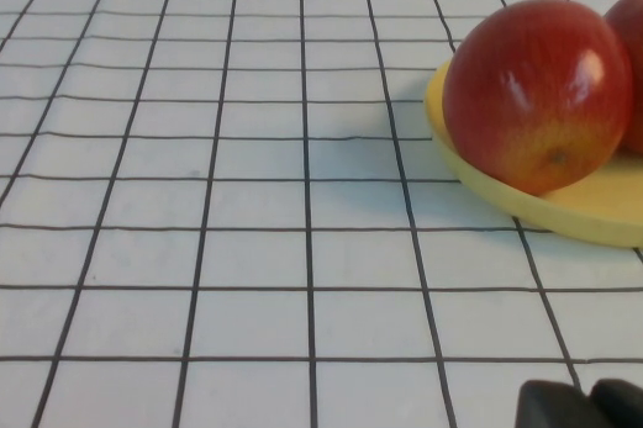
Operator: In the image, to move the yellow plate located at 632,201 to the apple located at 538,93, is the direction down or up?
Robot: up
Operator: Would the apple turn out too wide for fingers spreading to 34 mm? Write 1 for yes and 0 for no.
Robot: 1
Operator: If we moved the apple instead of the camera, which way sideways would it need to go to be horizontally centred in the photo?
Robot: left
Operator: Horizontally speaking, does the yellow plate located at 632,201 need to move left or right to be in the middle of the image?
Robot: left
